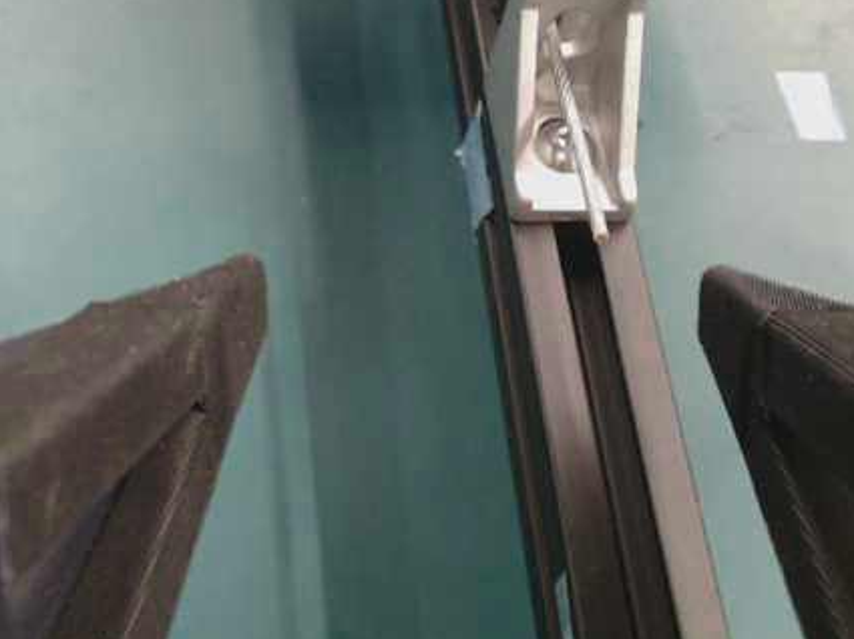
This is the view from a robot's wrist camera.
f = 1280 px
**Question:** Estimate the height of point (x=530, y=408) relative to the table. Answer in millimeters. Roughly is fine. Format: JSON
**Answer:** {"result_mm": 31}

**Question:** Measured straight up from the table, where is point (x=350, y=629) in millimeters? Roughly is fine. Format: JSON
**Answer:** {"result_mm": 0}

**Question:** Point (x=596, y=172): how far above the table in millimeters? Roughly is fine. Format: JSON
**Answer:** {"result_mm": 40}

